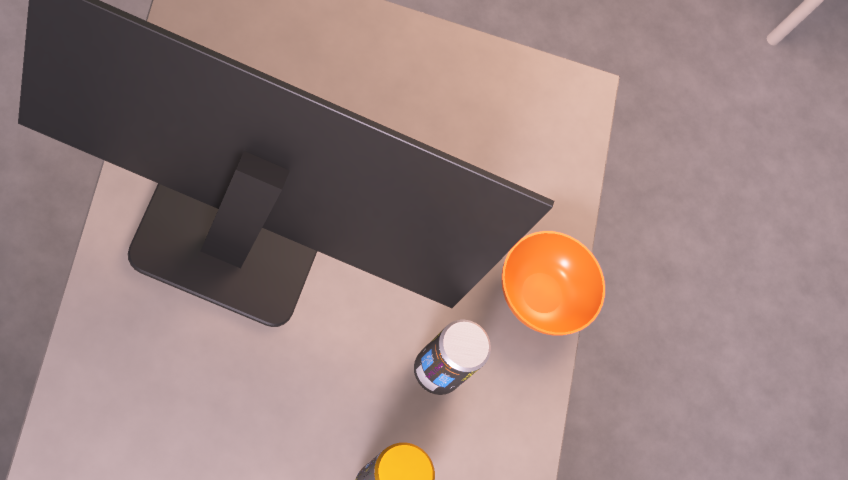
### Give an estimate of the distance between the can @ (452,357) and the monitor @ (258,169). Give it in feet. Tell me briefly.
Around 1.1 feet.

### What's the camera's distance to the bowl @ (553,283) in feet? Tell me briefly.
Depth: 6.7 feet.

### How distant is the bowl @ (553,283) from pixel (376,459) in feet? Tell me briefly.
Around 1.3 feet.

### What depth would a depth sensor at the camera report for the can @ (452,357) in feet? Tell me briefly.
I'd say 6.0 feet.

